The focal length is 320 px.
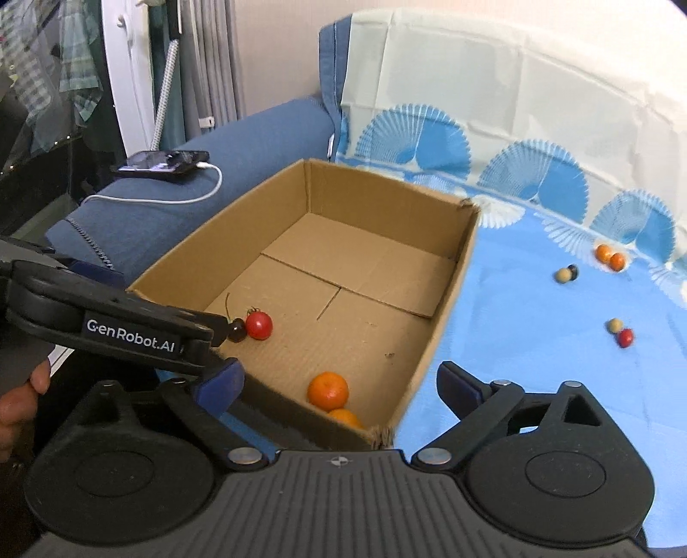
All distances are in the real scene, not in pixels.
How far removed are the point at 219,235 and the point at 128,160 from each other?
0.247 m

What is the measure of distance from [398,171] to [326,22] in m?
0.536

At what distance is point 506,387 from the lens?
8.5 cm

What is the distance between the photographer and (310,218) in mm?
533

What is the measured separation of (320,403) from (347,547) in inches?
10.00

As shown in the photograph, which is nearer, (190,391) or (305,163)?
(190,391)

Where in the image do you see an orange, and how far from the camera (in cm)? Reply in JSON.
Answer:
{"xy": [327, 389], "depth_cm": 28.2}

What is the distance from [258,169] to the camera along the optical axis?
49.2 cm

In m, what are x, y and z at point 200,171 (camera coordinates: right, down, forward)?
(-0.202, -0.167, 0.410)

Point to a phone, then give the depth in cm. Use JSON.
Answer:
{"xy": [161, 161], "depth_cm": 39.9}

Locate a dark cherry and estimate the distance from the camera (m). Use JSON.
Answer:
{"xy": [237, 329], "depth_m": 0.347}

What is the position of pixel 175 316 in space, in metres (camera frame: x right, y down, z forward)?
(-0.071, 0.012, 0.125)

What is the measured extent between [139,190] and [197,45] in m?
0.598

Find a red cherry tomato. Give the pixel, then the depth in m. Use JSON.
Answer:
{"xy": [259, 325], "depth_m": 0.345}

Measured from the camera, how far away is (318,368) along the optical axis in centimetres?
33.8

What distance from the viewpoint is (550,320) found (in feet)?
1.346

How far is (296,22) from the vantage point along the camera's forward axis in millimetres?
733

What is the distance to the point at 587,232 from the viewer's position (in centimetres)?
57.3

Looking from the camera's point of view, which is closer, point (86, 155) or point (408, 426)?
point (408, 426)

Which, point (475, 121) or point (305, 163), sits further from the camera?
point (475, 121)

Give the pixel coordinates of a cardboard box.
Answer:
(462, 258)

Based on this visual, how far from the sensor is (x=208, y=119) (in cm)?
78.3
